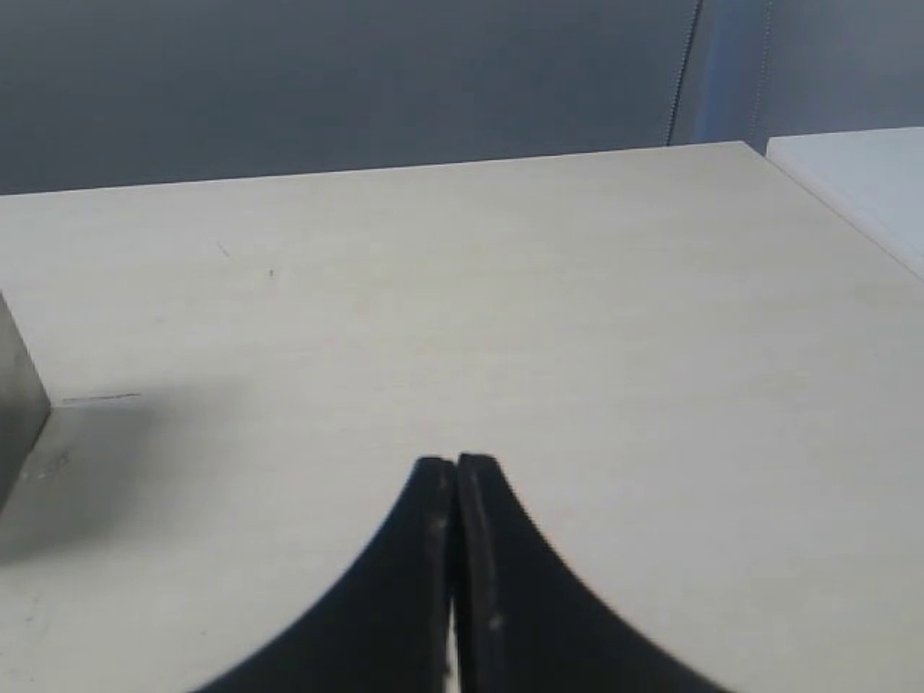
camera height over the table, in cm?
26.9 cm.

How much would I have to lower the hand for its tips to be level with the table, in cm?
17.3 cm.

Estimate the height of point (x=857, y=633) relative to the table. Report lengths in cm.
0.0 cm.

